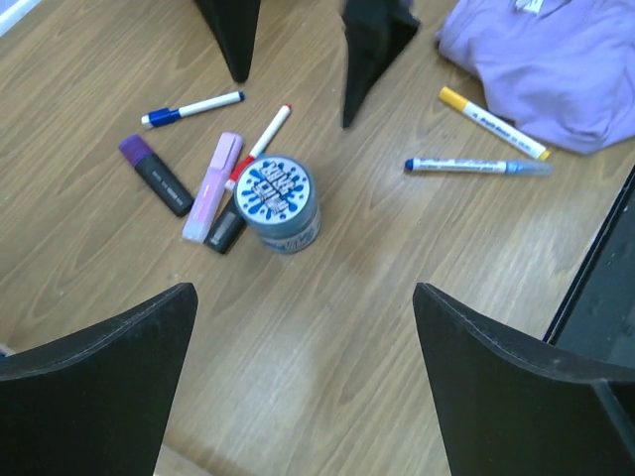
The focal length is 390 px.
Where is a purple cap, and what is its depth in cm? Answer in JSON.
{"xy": [133, 146], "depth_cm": 39.9}
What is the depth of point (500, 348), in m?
0.084
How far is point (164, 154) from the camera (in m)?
0.412
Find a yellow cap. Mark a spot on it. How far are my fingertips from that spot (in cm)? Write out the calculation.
Where the fingertips would meet: at (303, 291), depth ~ 14.9 cm
Yellow cap: at (448, 96), depth ~ 39.6 cm
Ahead = object depth - fingertip depth = 39.6 - 14.9 = 24.7 cm
Right of the fingertips ~ 13.8 cm
Down from the fingertips ~ -16.8 cm
Straight-line distance = sqrt(ahead**2 + right**2 + down**2) = sqrt(24.7**2 + 13.8**2 + (-16.8)**2) = 32.9 cm
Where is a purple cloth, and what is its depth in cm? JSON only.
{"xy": [554, 68], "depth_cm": 36.7}
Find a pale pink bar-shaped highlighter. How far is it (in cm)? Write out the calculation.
Location: (196, 227)
Opposite edges: (191, 240), (234, 133)
Size in pixels = sqrt((234 - 191)**2 + (240 - 133)**2) = 115 px
Actual size ~ 11.7 cm
Distance = focal length * actual size / size in pixels = 390 * 11.7 / 115 = 39.7 cm
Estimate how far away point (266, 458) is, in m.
0.312
